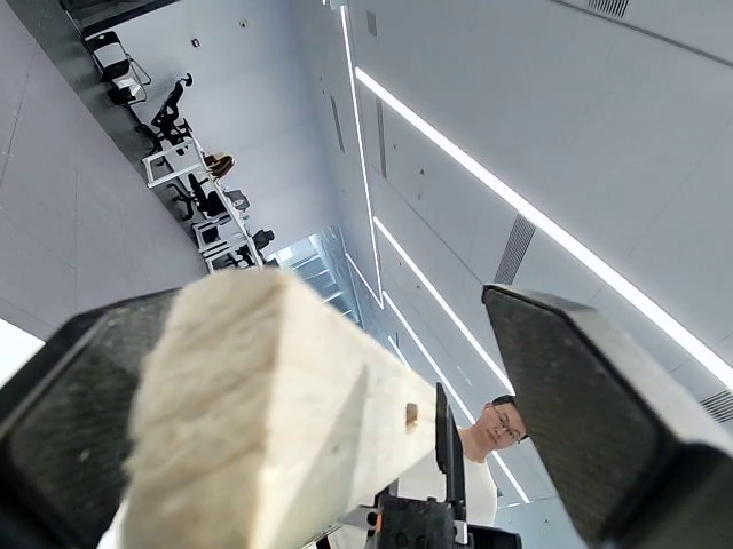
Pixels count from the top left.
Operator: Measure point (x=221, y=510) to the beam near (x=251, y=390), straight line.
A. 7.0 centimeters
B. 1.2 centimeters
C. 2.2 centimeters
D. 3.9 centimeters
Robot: C
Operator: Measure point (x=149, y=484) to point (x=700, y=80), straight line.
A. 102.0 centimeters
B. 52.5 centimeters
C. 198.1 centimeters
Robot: C
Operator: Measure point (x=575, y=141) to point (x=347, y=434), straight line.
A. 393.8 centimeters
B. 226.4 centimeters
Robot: B
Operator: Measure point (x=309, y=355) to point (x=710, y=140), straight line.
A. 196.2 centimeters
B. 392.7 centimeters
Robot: A
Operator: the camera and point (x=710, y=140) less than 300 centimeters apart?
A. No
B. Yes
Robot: B
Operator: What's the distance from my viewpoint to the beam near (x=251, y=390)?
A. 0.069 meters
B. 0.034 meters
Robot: A
